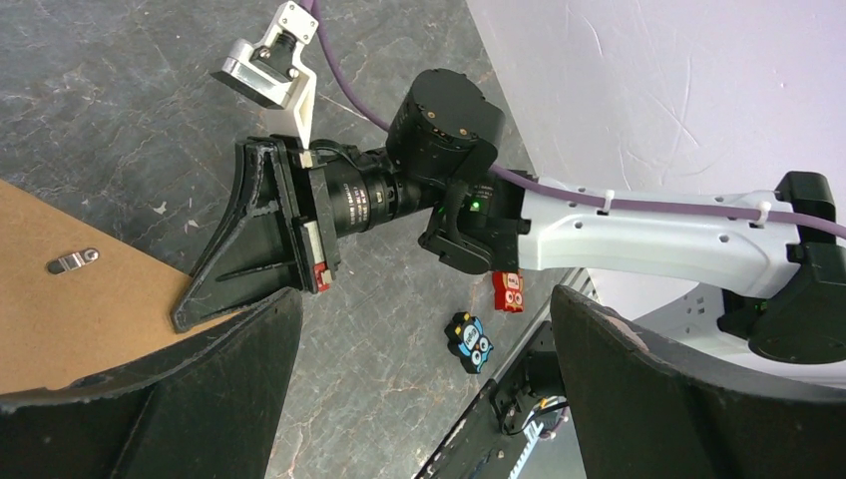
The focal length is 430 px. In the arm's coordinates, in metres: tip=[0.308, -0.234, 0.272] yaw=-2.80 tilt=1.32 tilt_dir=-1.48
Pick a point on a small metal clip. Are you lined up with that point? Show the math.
Small metal clip: at (72, 261)
Spot straight below the gripper: (187, 347)
Offset right in the image ≈ -0.085 m
Offset up in the image ≈ 0.033 m
Image right, in the arm's axes = (cos(yaw), sin(yaw)) = (cos(-2.80), sin(-2.80)) = (-0.942, -0.335)
Image up, in the arm's axes = (-sin(yaw), cos(yaw)) = (0.335, -0.942)
Move = offset right × image right + offset up × image up = -0.085 × (-0.942, -0.335) + 0.033 × (0.335, -0.942) = (0.091, -0.003) m
Goal = tip + move = (0.308, -0.234) + (0.091, -0.003) = (0.399, -0.237) m
Length of the move = √(0.091² + (-0.003)²) = 0.091 m
Lined up (within 0.02 m)? 0.091 ≥ 0.02, so no
